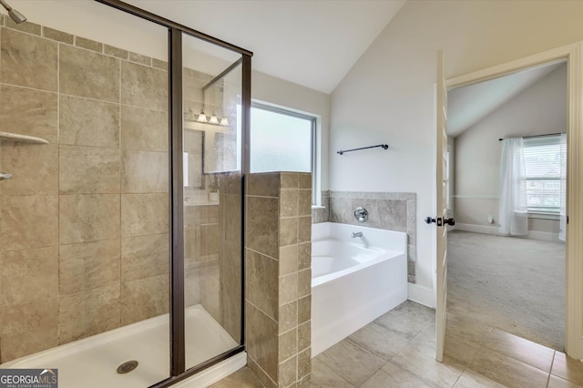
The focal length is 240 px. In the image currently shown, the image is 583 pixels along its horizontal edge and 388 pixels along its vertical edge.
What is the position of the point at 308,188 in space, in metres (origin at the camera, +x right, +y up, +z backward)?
(0.10, 0.03, -1.41)

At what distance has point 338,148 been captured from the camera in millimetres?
3088

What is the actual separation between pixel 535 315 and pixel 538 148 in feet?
14.3

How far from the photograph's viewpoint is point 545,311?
7.16 feet

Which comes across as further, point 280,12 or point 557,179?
point 557,179

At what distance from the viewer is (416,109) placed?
7.68ft

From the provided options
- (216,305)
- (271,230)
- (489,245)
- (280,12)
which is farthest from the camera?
(489,245)

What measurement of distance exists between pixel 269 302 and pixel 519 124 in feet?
20.7

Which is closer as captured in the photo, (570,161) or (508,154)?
(570,161)

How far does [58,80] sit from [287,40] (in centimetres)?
182

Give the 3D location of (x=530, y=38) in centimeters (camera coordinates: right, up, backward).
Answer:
(170, 111, -173)

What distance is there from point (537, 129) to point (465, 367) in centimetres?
543

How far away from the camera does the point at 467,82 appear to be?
6.64 ft

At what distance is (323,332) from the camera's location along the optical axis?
1690mm

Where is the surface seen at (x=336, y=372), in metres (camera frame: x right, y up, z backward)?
(0.28, -1.09, -1.49)

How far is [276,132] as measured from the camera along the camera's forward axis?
282cm

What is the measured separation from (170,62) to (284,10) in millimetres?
1297

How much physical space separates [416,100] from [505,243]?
4.11 m

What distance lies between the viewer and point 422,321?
6.72ft

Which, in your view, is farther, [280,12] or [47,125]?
[280,12]

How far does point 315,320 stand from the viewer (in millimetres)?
1650

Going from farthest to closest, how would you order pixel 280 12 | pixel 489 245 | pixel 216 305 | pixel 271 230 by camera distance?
pixel 489 245 → pixel 280 12 → pixel 216 305 → pixel 271 230

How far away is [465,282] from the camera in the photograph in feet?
9.45
